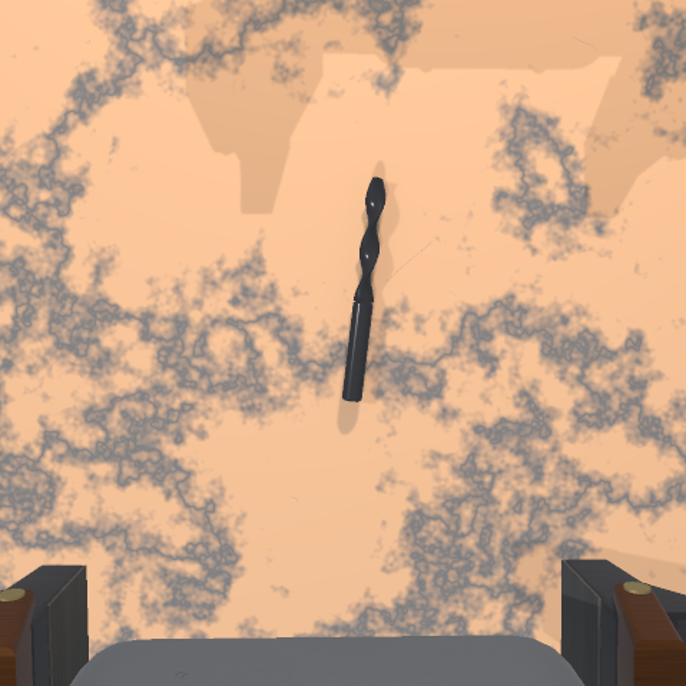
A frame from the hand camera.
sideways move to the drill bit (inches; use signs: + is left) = -0.6
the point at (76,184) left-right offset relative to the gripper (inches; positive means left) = 3.5
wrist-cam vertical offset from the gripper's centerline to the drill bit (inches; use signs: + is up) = 2.7
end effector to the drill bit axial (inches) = 4.1
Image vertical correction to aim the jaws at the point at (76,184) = up
